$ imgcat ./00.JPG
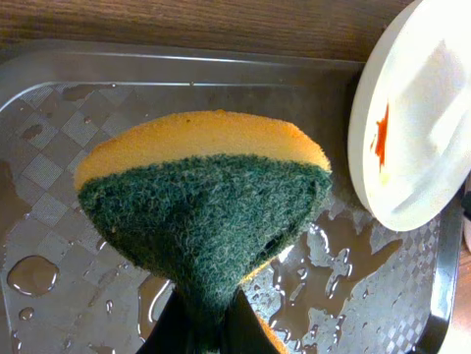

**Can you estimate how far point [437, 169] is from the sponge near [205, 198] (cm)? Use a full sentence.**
The segment joining the sponge near [205, 198] and point [437, 169] has a length of 32 centimetres.

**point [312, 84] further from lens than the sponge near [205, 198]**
Yes

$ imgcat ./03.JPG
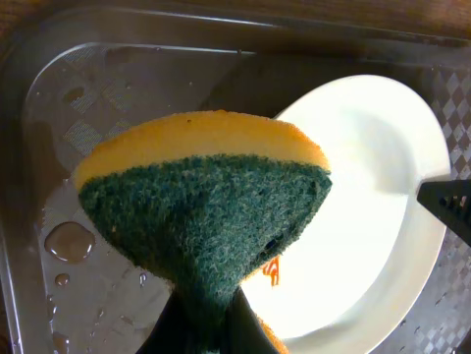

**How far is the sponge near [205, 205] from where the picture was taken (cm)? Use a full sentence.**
The camera sees the sponge near [205, 205] at a depth of 7 centimetres.

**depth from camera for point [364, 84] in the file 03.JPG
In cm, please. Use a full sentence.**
The distance from the camera to point [364, 84] in the file 03.JPG comes out to 18 centimetres.

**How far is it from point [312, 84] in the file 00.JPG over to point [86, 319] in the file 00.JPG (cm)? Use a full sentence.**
Measured point to point, point [312, 84] in the file 00.JPG and point [86, 319] in the file 00.JPG are 20 centimetres apart.

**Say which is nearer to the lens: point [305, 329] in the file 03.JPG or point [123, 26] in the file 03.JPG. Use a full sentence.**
In the comparison between point [305, 329] in the file 03.JPG and point [123, 26] in the file 03.JPG, the closer to the camera is point [123, 26] in the file 03.JPG.

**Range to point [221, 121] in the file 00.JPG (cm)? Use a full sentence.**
Relative to the camera, point [221, 121] in the file 00.JPG sits at a depth of 7 centimetres.

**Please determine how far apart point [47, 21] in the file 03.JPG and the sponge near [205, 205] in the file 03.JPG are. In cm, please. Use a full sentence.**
Taking depth into account, point [47, 21] in the file 03.JPG and the sponge near [205, 205] in the file 03.JPG are 11 centimetres apart.

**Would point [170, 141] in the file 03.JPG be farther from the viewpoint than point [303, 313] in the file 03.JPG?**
No

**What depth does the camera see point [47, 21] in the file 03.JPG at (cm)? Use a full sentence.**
The distance from the camera to point [47, 21] in the file 03.JPG comes out to 12 centimetres.

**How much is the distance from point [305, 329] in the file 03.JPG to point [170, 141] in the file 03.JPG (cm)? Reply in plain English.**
Straight-line distance, point [305, 329] in the file 03.JPG to point [170, 141] in the file 03.JPG: 20 centimetres.

